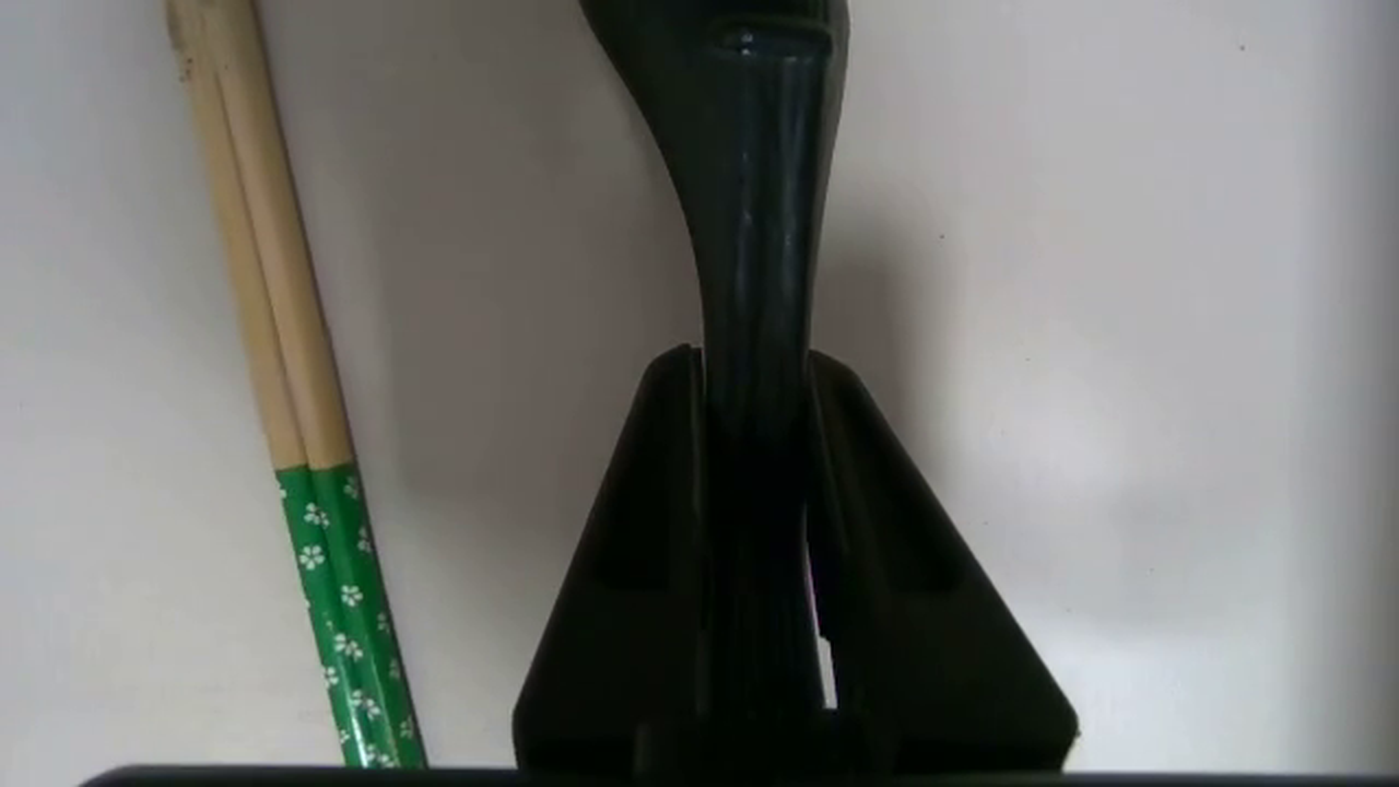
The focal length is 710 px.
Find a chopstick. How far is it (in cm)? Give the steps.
Location: (215, 40)
Endpoints: (254, 393), (335, 374)
Apparent span = √((335 − 254)² + (393 − 374)²) = 83 px
Actual span ≈ 1.6 cm
Depth = focal length × actual span / apparent span = 710 × 1.6 / 83 = 13.7 cm
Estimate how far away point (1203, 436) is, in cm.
15.1
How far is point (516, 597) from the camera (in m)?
0.154
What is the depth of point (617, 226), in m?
0.143
